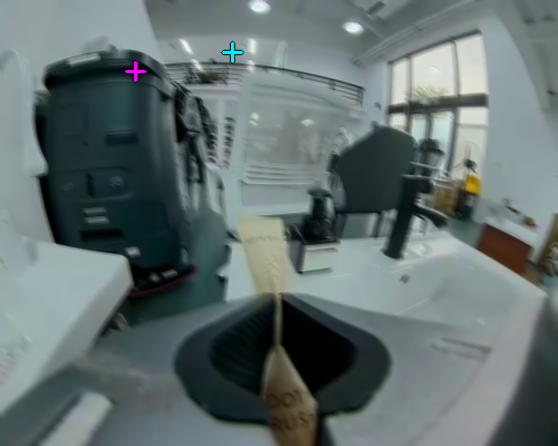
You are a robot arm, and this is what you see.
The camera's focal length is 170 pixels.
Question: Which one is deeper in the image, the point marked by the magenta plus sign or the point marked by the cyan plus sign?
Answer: point marked by the cyan plus sign

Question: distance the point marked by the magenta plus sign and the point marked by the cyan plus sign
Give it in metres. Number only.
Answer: 6.24

